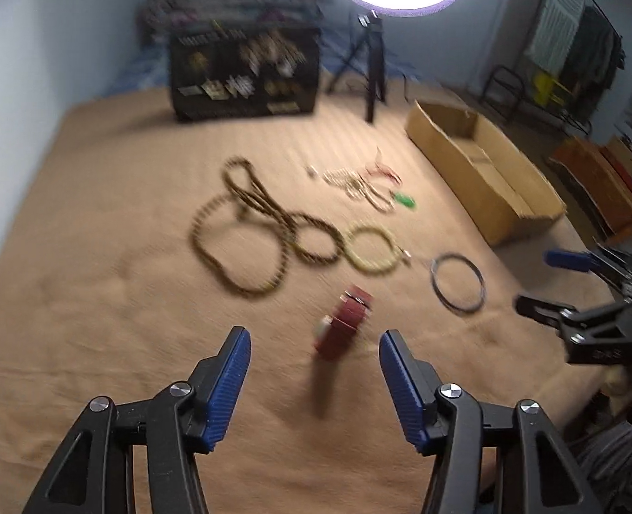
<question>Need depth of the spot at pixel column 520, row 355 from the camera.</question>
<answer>About 23.8 centimeters.</answer>
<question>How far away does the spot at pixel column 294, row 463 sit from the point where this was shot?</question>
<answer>About 16.9 centimeters.</answer>
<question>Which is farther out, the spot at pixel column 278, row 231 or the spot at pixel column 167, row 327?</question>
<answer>The spot at pixel column 278, row 231.</answer>
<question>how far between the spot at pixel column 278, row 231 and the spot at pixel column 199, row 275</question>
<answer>About 8.9 centimeters.</answer>
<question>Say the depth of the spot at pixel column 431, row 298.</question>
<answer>About 26.4 centimeters.</answer>
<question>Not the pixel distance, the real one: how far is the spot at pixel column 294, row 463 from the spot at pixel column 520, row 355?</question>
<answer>About 25.1 centimeters.</answer>
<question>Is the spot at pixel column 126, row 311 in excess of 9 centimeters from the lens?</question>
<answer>Yes.</answer>
